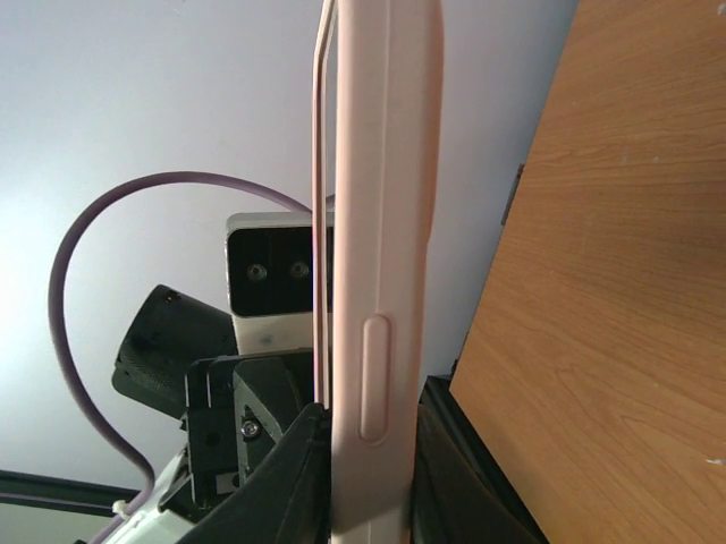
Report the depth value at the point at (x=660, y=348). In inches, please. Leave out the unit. 11
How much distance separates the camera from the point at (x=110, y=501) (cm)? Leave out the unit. 64
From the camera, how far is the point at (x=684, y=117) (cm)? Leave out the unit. 32
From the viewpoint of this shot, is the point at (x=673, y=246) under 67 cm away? Yes
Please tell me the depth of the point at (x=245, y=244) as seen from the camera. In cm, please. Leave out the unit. 18
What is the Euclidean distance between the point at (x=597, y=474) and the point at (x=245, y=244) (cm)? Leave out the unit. 30
